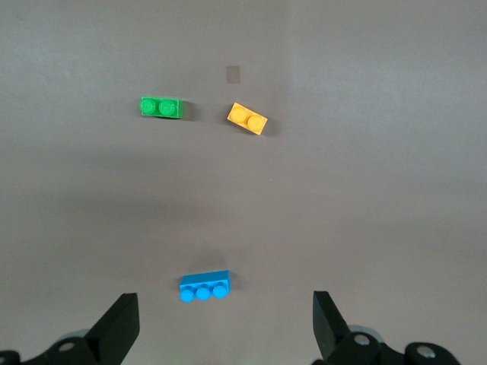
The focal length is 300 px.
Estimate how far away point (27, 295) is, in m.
0.622
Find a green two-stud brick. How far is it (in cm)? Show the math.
Location: (154, 106)
Edges: (140, 105), (183, 109)
Span in pixels = √((183 − 140)² + (109 − 105)²) = 43 px
Physical span ≈ 7.1 cm
Distance from the camera = focal length × physical span ÷ span in pixels = 300 × 7.1 ÷ 43 = 49.5 cm
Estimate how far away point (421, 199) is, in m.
0.566
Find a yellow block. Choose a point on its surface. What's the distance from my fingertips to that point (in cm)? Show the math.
Where the fingertips would meet: pixel (227, 297), depth ≈ 16.4 cm
Yellow block: pixel (240, 115), depth ≈ 49.1 cm
Forward = object depth − fingertip depth = 49.1 − 16.4 = 32.7 cm
Right of the fingertips ≈ 0.2 cm
Down from the fingertips ≈ -17.9 cm
Straight-line distance = √(forward² + right² + down²) = √(32.7² + 0.2² + (-17.9)²) = 37.3 cm
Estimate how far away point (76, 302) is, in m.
0.626
